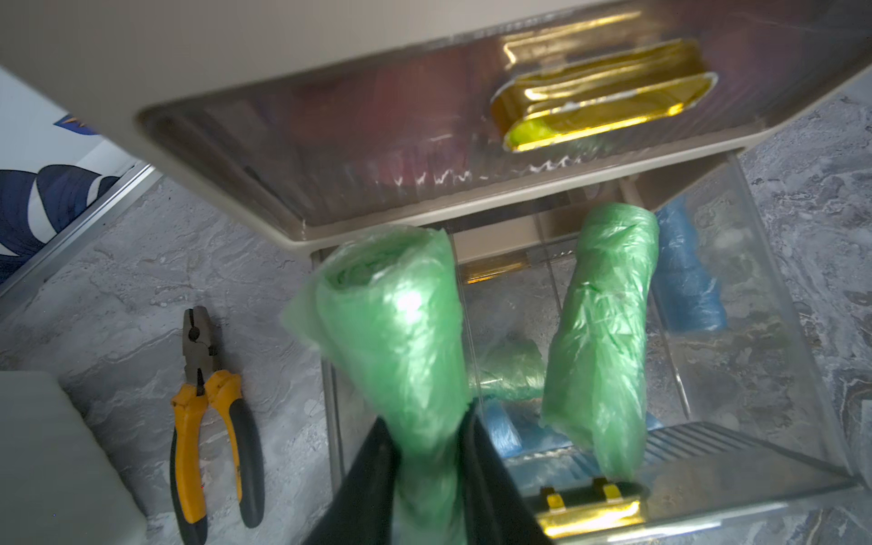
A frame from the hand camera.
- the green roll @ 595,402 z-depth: 12.9cm
